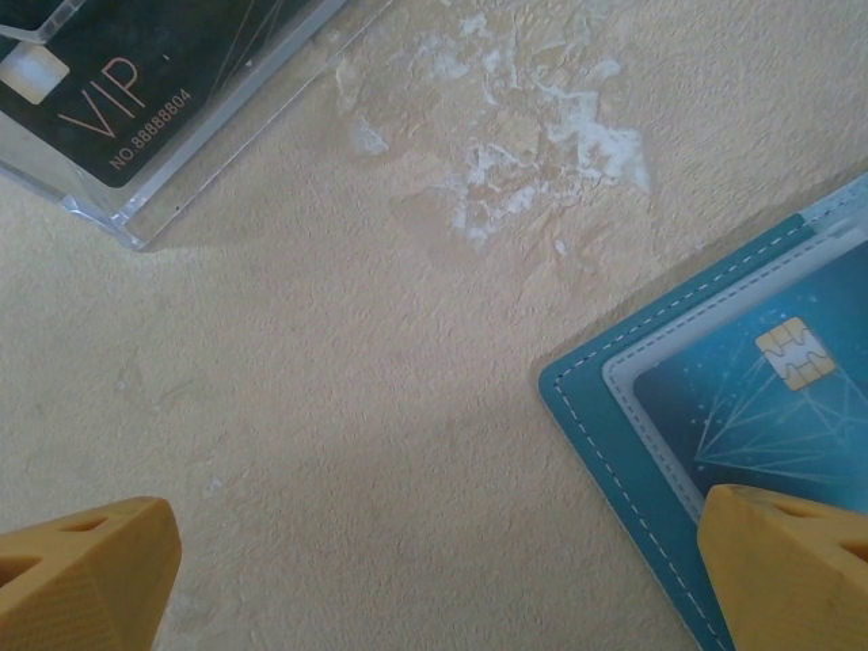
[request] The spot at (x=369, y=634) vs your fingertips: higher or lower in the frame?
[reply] In the frame, the spot at (x=369, y=634) appears lower than the fingertips.
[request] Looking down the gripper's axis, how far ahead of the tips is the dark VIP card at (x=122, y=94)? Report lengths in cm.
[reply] About 5 cm, forward only.
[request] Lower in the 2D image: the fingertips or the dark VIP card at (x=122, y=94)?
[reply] The fingertips are lower in the 2D image.
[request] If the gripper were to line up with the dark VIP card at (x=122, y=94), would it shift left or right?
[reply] I'm going with left.
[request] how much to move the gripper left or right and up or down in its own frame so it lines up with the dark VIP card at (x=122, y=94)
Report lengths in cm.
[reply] Shift 7 cm to the left and 7 cm up.
